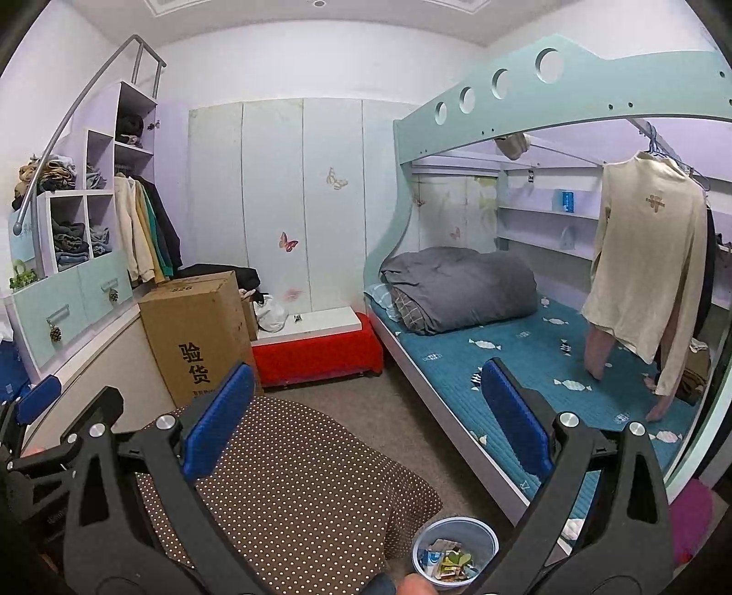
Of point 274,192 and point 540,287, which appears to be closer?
point 274,192

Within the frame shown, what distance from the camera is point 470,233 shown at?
2.09 metres

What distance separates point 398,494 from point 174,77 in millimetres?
2425

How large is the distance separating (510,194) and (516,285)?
3.028ft

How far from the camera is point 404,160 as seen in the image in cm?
169.0

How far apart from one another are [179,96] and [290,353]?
6.215ft

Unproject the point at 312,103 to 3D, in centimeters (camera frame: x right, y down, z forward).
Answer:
(-36.6, -117.4, 156.2)

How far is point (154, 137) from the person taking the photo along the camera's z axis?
48.34 inches

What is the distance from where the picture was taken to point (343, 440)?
0.47 m

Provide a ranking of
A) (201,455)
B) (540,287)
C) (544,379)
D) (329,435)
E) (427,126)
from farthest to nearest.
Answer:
1. (540,287)
2. (427,126)
3. (544,379)
4. (329,435)
5. (201,455)

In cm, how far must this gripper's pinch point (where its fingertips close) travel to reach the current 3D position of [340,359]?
161.5

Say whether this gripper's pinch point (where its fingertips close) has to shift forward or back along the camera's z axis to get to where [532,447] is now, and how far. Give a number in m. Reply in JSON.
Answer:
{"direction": "back", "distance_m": 0.066}

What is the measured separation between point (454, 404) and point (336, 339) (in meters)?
0.88

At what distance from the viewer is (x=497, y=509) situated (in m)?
0.77

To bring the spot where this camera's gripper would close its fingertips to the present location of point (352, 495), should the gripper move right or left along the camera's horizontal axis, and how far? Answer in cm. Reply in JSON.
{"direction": "left", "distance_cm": 2.5}

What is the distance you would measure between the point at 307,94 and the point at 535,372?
2047mm

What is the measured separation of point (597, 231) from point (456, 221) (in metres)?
1.38

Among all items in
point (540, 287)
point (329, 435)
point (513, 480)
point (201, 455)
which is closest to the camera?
point (201, 455)

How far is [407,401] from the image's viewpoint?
1539 mm

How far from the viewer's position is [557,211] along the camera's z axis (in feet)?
4.73

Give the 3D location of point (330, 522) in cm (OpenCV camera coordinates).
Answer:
(-5.6, 35.3, 30.0)

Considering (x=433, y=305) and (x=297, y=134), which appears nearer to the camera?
(x=433, y=305)

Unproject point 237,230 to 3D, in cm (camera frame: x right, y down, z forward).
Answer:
(-83.7, -33.4, 165.3)

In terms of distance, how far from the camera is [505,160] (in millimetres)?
1539

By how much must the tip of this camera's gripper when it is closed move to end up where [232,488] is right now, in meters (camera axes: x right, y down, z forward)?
(-0.232, 0.313, 0.213)

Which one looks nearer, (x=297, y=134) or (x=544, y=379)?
(x=544, y=379)

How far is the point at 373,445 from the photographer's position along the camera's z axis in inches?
48.35
